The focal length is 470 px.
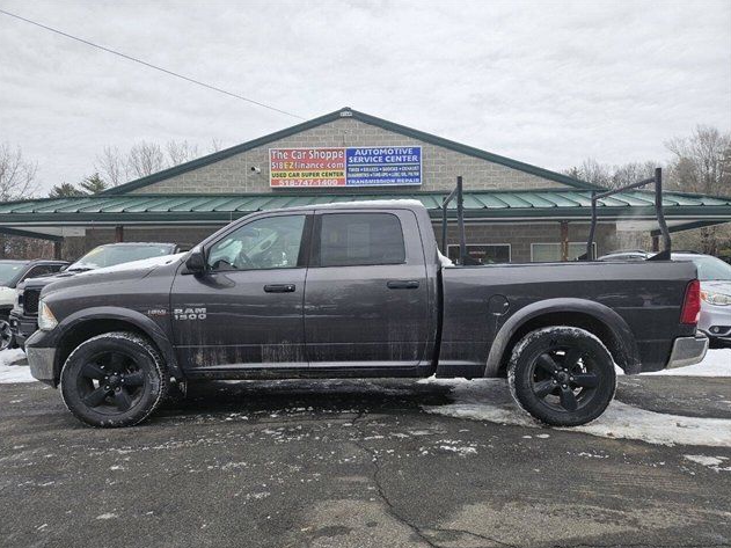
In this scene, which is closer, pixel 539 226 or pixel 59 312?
pixel 59 312

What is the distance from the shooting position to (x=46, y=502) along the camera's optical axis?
9.16 feet

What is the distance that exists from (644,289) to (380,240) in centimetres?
222

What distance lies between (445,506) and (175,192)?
1495 cm

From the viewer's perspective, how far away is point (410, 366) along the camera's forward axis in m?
4.03

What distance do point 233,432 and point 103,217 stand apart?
34.8 feet

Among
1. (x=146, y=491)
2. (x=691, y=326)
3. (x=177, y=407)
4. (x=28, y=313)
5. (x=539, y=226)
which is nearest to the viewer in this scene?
(x=146, y=491)

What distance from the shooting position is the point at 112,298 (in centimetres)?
403

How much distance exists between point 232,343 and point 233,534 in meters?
1.85

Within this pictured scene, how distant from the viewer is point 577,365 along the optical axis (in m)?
3.93

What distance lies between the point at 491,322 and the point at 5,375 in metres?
6.87

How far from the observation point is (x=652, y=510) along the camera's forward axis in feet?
8.49

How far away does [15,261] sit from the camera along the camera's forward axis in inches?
377

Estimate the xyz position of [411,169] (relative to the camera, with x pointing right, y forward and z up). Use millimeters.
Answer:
(1484, 15057, 3342)

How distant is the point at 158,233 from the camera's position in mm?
15043

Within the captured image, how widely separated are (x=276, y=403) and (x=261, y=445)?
46.2 inches

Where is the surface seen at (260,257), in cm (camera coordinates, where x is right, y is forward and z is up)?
(-94, 418, 15)

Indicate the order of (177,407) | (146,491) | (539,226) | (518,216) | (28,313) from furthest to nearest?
(539,226)
(518,216)
(28,313)
(177,407)
(146,491)

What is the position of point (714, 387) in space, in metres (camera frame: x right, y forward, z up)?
(4.03, 5.43, -1.31)

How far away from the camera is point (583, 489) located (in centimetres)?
283

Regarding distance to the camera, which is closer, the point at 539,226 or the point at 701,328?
the point at 701,328

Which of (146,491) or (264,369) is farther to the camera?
(264,369)

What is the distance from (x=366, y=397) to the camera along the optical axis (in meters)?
4.88
